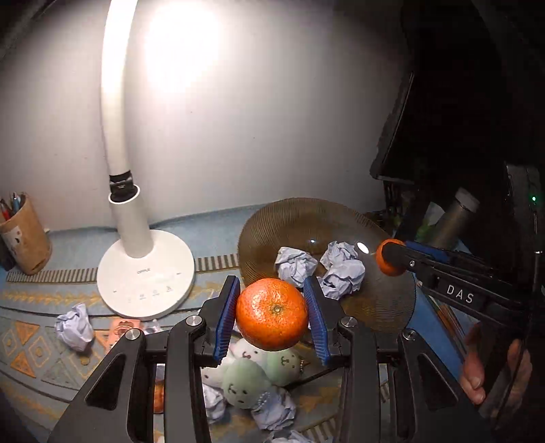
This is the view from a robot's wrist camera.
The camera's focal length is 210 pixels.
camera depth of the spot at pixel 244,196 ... 37.2cm
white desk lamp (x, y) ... 145,276
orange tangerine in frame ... 1
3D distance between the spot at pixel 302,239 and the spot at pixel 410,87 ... 31.5cm
